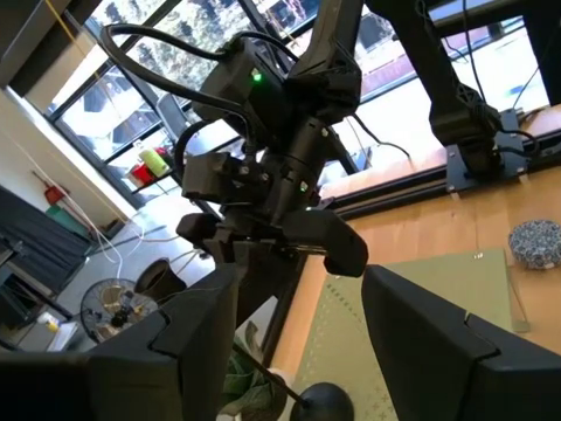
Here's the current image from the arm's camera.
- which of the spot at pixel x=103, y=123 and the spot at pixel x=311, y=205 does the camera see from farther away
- The spot at pixel x=103, y=123.
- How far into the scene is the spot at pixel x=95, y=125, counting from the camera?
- Approx. 16.1ft.
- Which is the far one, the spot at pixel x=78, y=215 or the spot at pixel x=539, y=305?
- The spot at pixel x=78, y=215.
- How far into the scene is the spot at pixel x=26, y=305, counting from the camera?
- Approx. 12.2ft.
